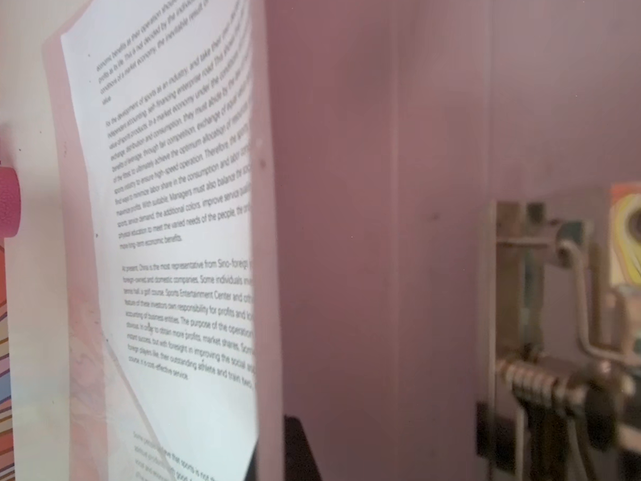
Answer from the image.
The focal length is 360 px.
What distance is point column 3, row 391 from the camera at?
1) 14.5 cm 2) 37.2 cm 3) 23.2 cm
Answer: 2)
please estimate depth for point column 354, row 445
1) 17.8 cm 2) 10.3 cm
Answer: 2)
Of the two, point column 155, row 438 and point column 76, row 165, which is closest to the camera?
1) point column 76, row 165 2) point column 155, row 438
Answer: 2)
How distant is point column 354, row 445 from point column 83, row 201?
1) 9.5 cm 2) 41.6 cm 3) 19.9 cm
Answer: 3)
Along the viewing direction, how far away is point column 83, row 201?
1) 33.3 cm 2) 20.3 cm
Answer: 2)
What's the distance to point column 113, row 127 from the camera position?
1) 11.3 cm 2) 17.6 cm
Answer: 2)
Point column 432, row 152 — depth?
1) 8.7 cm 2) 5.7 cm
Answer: 1)
